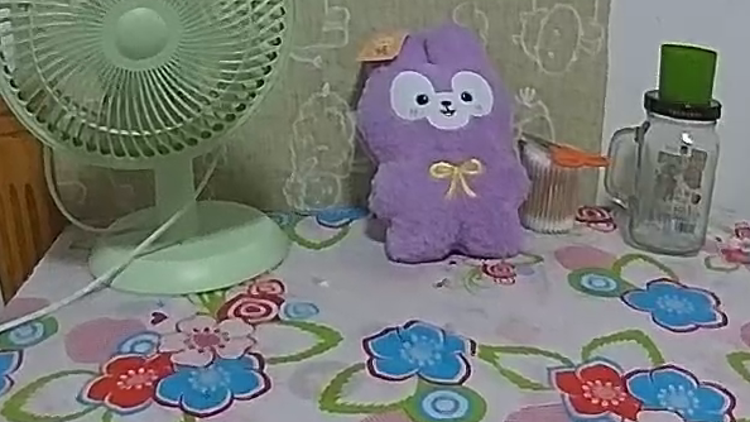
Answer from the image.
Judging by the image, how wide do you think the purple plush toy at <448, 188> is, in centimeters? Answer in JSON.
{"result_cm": 12.2}

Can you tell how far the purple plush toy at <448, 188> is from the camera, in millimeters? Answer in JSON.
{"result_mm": 637}

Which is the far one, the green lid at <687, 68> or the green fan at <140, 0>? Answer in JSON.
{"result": "green lid"}

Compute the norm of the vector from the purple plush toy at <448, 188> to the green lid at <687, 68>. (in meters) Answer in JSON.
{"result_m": 0.237}

